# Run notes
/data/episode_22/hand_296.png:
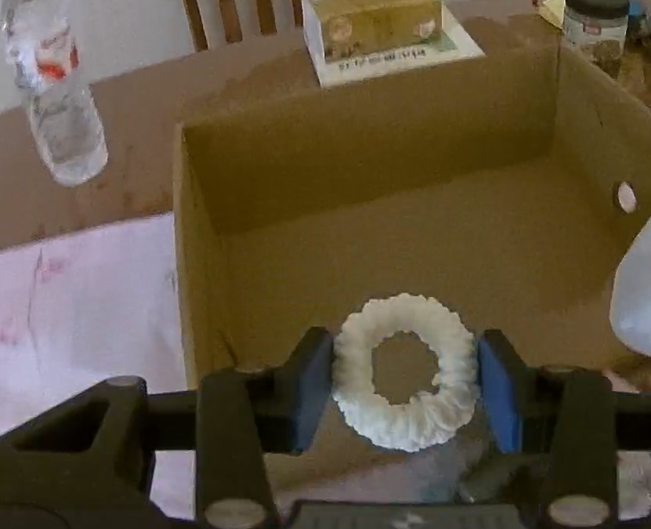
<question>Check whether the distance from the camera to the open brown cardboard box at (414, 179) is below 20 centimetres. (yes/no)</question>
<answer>no</answer>
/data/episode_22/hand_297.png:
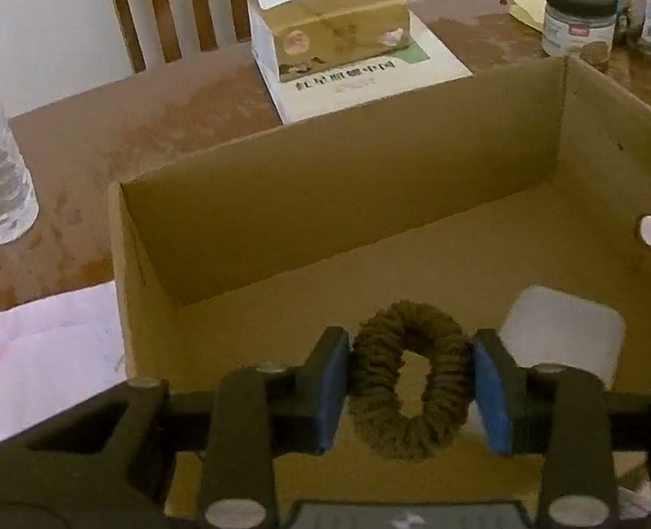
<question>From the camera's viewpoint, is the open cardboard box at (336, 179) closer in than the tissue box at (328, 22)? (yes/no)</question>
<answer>yes</answer>
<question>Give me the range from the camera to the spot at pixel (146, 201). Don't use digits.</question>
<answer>thirty centimetres</answer>
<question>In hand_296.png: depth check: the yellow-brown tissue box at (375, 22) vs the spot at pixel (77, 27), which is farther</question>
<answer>the spot at pixel (77, 27)</answer>
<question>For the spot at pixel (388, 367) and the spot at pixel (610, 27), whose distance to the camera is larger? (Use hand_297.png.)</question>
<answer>the spot at pixel (610, 27)</answer>
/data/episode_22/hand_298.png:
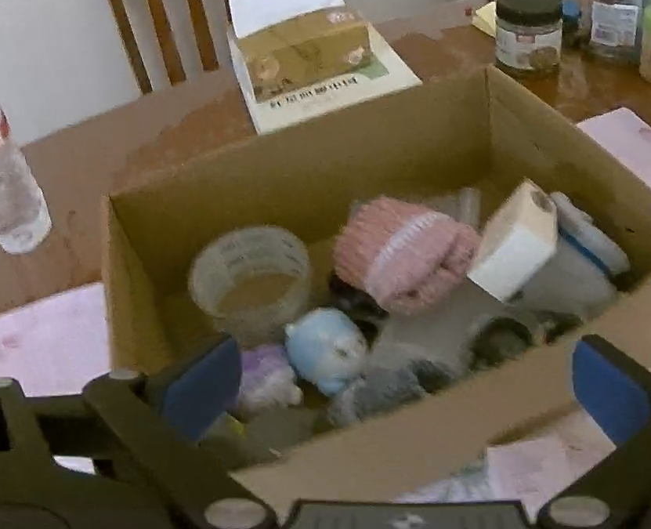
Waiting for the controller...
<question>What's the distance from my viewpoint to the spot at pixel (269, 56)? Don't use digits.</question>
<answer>fifty-four centimetres</answer>
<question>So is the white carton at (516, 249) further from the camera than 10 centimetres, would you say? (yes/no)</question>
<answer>yes</answer>
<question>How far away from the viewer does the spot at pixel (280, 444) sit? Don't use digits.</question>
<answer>twenty-eight centimetres</answer>
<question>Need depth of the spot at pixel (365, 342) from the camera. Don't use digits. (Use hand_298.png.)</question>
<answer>thirty-four centimetres</answer>
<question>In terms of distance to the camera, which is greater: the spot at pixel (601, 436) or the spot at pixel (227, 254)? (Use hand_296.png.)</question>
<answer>the spot at pixel (227, 254)</answer>
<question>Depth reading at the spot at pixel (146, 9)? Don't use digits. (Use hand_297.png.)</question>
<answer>one hundred eleven centimetres</answer>
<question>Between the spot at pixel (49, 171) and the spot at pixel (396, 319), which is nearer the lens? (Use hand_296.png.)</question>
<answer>the spot at pixel (396, 319)</answer>
